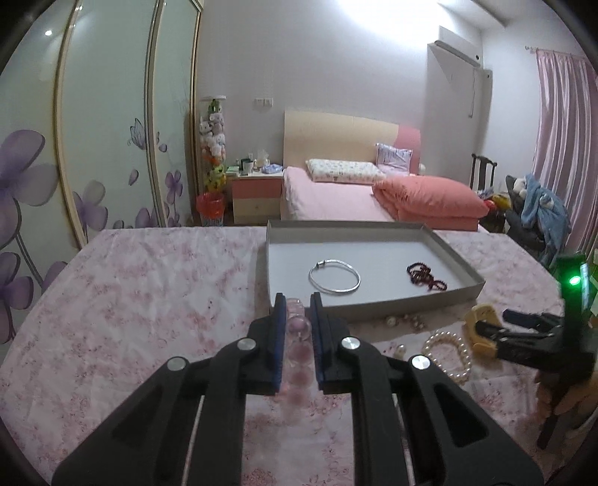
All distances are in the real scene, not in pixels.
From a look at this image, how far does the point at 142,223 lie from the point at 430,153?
286.0 cm

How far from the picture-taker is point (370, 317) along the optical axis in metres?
0.249

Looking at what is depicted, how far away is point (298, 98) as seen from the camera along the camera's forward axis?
1.843m

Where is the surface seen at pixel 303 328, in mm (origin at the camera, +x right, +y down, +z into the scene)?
(3, 45, 118)

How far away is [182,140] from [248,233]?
174.4 centimetres

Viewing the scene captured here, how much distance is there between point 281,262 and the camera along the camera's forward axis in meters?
0.347

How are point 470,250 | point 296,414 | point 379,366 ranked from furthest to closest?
point 470,250, point 296,414, point 379,366

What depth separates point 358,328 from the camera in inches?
9.60

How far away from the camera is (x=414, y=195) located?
3.727 feet

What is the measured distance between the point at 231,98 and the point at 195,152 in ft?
2.012

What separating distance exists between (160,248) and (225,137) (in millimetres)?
1934

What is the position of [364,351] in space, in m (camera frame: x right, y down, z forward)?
(0.022, 0.036, 0.068)

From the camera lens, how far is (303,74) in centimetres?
171.8

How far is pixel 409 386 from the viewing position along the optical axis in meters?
0.055

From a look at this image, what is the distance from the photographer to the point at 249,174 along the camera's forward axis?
186.6cm

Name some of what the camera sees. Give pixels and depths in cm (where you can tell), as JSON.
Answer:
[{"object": "dark red bead string", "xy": [426, 277]}, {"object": "grey tray", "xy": [392, 305], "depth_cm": 24.3}, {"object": "silver bangle", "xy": [335, 280]}, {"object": "pink bead bracelet", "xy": [298, 326]}]

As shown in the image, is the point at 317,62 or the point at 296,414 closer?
the point at 296,414

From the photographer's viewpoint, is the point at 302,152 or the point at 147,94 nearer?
the point at 147,94
